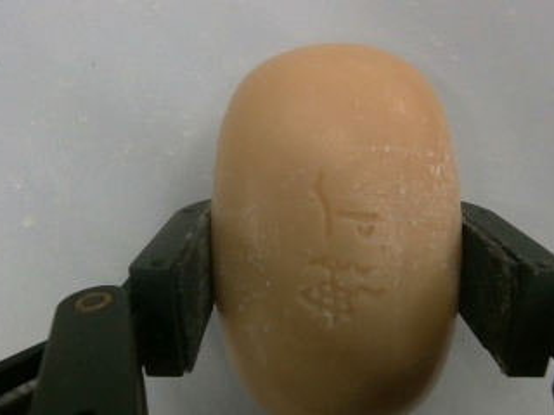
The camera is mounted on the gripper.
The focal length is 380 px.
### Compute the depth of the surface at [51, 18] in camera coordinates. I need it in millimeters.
104 mm.

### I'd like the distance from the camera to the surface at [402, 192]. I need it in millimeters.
70 mm.

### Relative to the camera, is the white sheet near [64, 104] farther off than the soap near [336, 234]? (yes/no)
Yes.

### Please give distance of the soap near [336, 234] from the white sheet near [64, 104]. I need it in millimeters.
84 mm.

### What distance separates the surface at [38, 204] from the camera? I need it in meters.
0.106 m.

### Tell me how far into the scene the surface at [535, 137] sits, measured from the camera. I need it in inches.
3.7 in.

